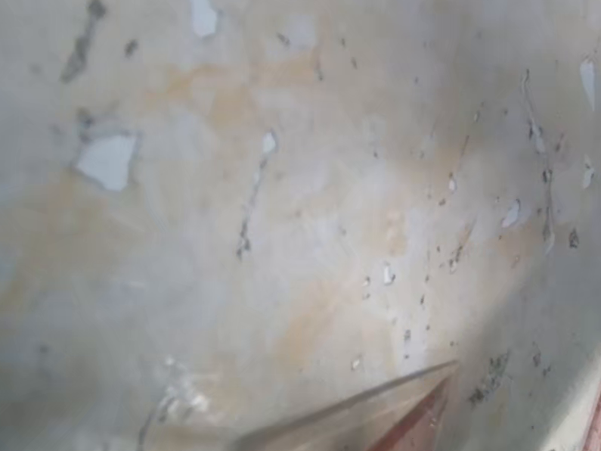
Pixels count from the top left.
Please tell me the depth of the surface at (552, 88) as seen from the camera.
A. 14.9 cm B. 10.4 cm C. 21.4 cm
A
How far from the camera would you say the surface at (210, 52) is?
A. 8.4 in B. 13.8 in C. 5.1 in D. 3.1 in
D
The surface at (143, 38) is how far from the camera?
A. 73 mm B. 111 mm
A
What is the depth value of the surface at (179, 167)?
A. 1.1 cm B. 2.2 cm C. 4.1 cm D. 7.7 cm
D
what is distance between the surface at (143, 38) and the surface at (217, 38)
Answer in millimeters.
11 mm
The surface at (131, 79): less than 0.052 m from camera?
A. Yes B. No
B
